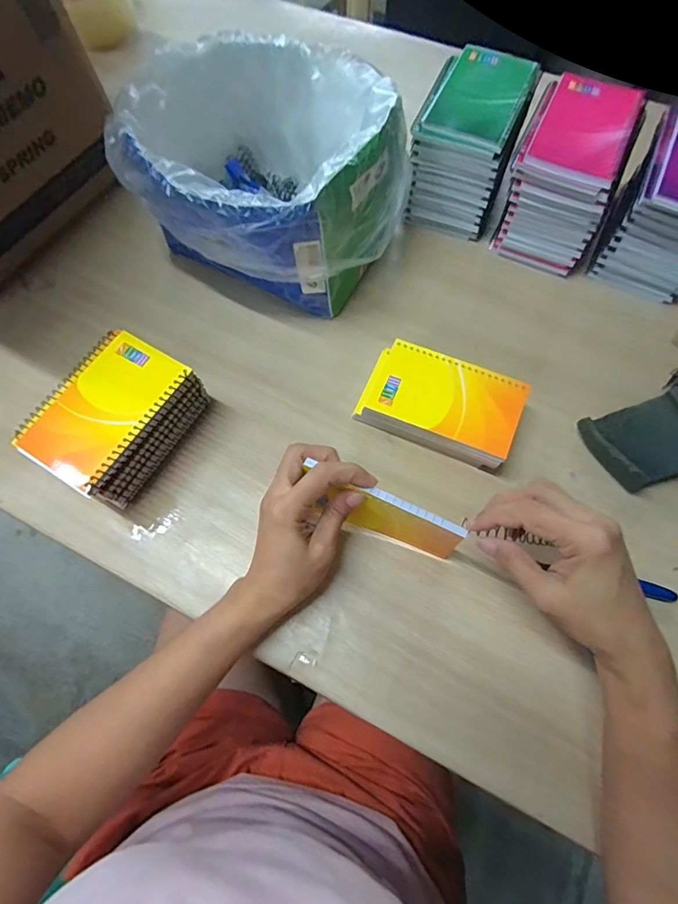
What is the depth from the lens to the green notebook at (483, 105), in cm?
46.2
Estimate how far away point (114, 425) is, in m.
0.38
